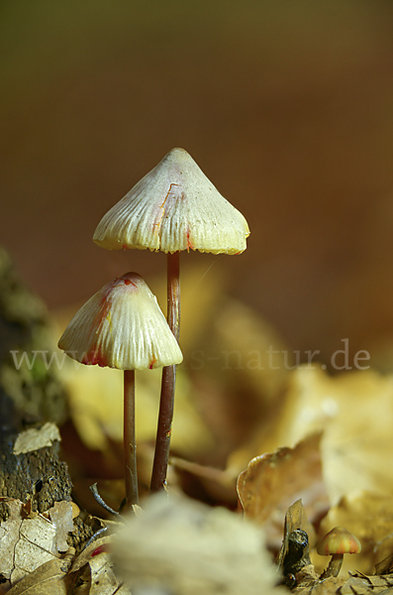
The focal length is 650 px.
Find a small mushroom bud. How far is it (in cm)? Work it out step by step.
Pixel: (337, 548)
Edge pixels: (322, 578), (345, 529)
Size in the image = sqrt((345 - 322)**2 + (578 - 529)**2) = 54 px
True size ~ 1.0 cm
Distance = focal length * true size / size in the image = 650 * 1.0 / 54 = 12.0 cm
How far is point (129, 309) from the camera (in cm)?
11.1
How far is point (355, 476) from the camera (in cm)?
14.0
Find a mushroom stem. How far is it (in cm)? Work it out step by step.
Pixel: (166, 381)
Edge pixels: (158, 490), (176, 252)
Size in the image = sqrt((176 - 158)**2 + (490 - 252)**2) = 239 px
True size ~ 4.6 cm
Distance = focal length * true size / size in the image = 650 * 4.6 / 239 = 12.5 cm
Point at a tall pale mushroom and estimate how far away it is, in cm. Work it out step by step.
Pixel: (173, 229)
Edge pixels: (158, 488), (179, 149)
Size in the image = sqrt((179 - 158)**2 + (488 - 149)**2) = 340 px
True size ~ 5.9 cm
Distance = focal length * true size / size in the image = 650 * 5.9 / 340 = 11.3 cm
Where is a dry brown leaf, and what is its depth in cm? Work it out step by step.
Pixel: (283, 486)
Edge pixels: (252, 519), (320, 434)
Size in the image = sqrt((320 - 252)**2 + (519 - 434)**2) = 109 px
True size ~ 2.2 cm
Distance = focal length * true size / size in the image = 650 * 2.2 / 109 = 13.1 cm
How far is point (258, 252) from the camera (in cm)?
17.1
